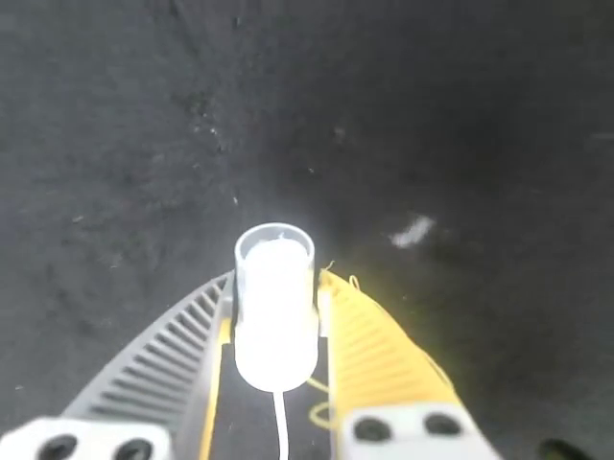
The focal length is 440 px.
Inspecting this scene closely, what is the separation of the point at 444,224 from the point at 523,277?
0.04 meters

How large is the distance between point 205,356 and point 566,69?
121 mm

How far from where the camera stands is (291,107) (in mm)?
125

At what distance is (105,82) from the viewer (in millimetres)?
119

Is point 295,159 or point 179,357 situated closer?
point 179,357

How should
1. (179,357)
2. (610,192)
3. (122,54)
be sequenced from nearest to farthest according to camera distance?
(179,357), (122,54), (610,192)

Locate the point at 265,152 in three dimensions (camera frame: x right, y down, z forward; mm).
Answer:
(-10, -22, 132)

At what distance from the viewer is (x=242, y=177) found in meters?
0.14

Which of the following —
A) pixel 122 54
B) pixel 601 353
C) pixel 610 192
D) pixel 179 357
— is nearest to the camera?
pixel 179 357

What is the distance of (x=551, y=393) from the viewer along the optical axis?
0.20 m

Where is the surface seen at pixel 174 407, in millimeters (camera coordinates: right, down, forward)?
(-23, 35, 82)

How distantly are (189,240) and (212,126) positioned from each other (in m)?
0.04

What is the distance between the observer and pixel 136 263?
6.02 inches

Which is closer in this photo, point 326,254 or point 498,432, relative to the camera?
point 326,254

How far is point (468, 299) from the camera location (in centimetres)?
16.7

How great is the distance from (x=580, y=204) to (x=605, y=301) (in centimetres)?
5.0

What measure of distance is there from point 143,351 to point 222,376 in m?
0.10

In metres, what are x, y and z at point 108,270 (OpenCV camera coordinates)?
(-0.066, 0.016, 0.154)

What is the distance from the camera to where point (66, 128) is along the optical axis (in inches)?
4.95

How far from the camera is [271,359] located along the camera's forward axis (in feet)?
0.40

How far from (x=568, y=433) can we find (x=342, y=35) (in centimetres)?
22.1

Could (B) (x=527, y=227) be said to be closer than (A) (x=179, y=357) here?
No

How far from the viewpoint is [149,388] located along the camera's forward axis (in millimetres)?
86
